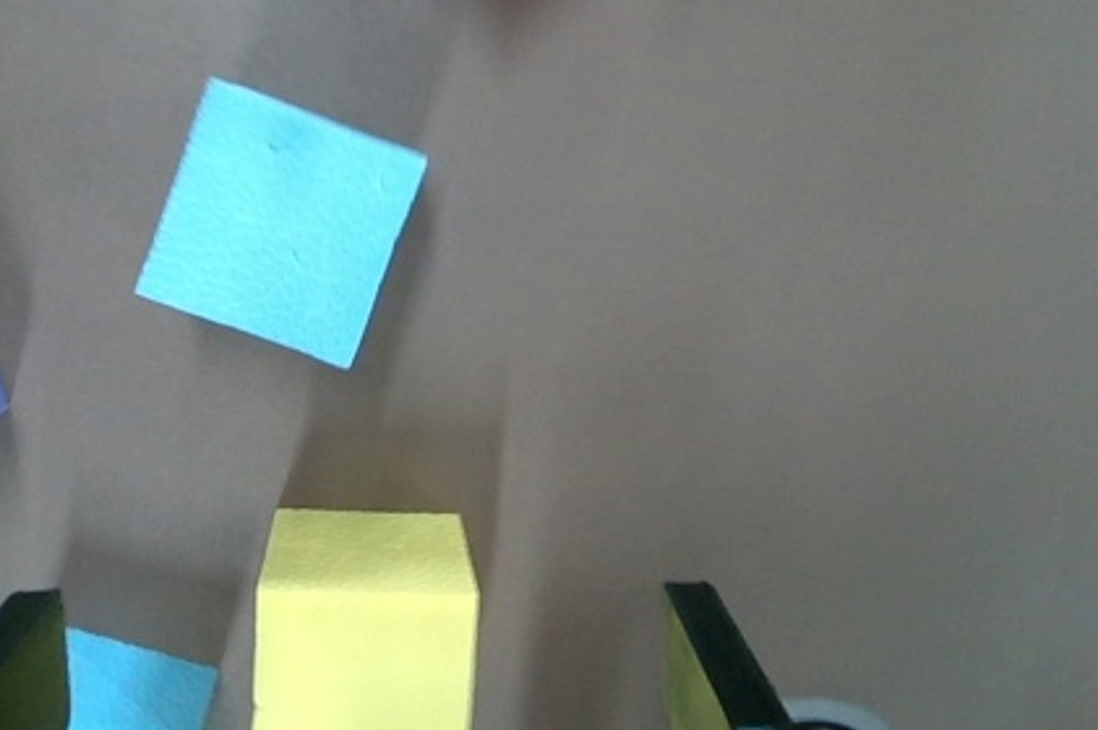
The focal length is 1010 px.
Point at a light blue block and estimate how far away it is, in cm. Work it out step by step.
Location: (288, 204)
Endpoints: (173, 185), (387, 261)
Size in the image = sqrt((387 - 173)^2 + (261 - 185)^2) = 227 px
Physical size ≈ 5.8 cm
Distance from the camera = focal length * physical size / size in the image = 1010 * 5.8 / 227 = 25.8 cm
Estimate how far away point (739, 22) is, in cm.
32.0
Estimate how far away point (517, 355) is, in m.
0.33
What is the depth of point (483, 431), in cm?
33.1
